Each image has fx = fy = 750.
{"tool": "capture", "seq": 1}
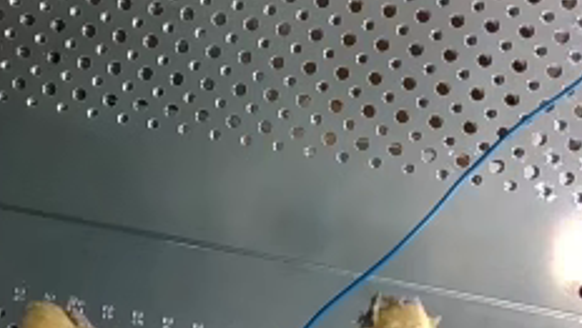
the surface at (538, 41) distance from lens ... 46.5 cm.
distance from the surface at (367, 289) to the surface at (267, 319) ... 6.5 cm.
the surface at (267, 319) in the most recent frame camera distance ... 46.9 cm.
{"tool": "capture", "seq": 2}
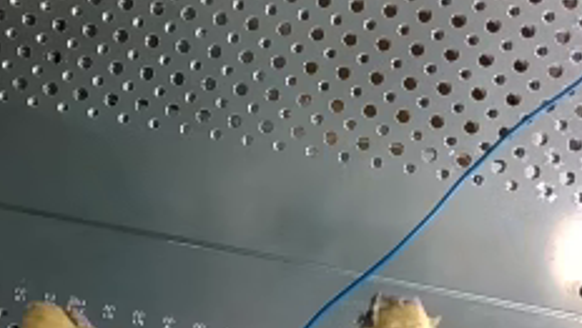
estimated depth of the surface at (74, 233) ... 47.2 cm.
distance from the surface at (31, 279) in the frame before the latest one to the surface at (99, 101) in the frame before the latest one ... 12.3 cm.
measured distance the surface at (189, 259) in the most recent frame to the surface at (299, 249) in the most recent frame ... 7.0 cm.
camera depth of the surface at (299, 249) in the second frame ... 46.9 cm.
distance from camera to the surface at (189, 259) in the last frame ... 47.0 cm.
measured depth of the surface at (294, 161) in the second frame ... 46.9 cm.
